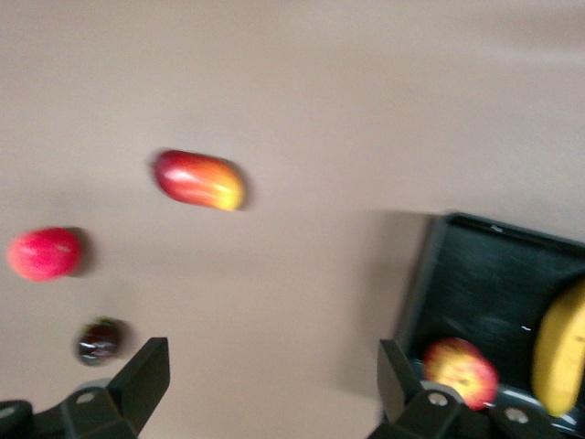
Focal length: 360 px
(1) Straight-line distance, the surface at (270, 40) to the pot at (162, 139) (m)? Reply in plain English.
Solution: I can't tell, because I don't see any pot.
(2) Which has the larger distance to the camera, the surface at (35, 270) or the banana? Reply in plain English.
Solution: As for the surface at (35, 270) and the banana, the farther away is the surface at (35, 270).
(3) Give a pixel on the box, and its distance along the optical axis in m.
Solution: (476, 274), 0.434 m
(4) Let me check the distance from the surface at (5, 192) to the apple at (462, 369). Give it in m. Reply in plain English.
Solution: The surface at (5, 192) and the apple at (462, 369) are 0.674 m apart.
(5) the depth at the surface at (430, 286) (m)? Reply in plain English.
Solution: In camera coordinates, the surface at (430, 286) has a depth of 0.444 m.
